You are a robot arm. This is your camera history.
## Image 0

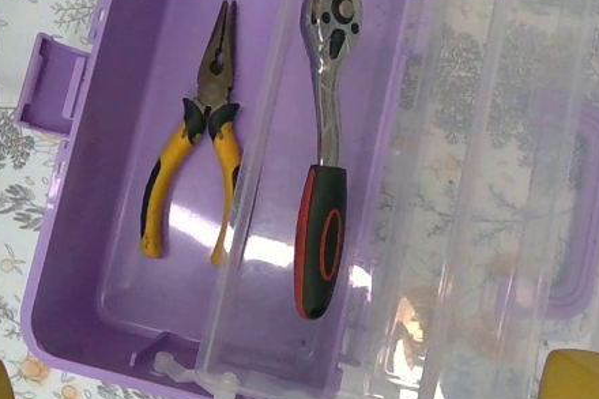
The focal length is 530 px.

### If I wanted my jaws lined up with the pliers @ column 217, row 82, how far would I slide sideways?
1.2 in to the left

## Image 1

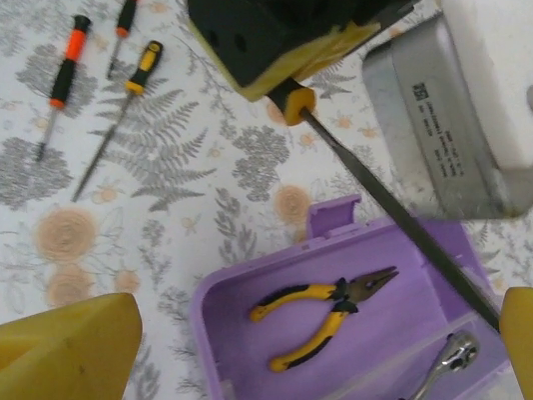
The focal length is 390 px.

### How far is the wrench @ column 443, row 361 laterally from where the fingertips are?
3.8 in to the right

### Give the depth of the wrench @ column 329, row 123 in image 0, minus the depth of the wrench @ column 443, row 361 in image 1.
-2.3 in

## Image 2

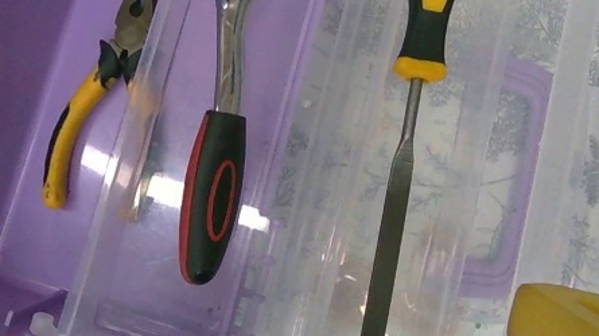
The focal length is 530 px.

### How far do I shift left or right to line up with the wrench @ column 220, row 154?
0.3 in to the left

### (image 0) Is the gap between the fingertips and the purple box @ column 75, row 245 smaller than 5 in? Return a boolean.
false

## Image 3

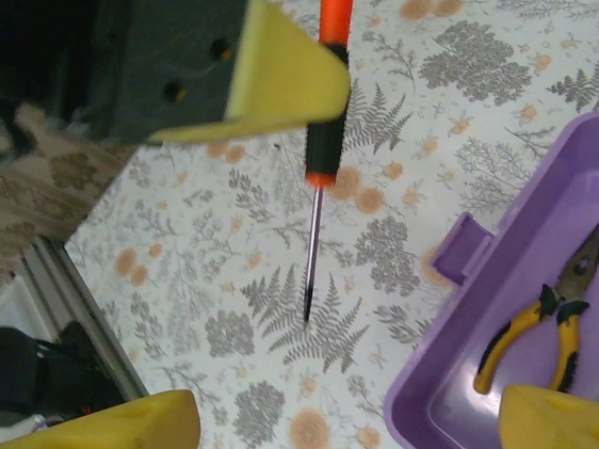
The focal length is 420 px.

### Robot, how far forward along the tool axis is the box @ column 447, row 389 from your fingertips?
~7.1 in

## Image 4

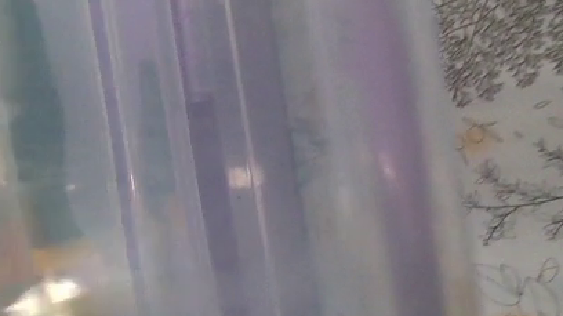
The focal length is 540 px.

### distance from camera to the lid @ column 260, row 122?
~9.8 in

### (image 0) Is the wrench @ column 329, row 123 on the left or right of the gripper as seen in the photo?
right

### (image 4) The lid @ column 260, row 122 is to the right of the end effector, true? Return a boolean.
false

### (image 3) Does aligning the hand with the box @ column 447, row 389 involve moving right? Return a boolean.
true

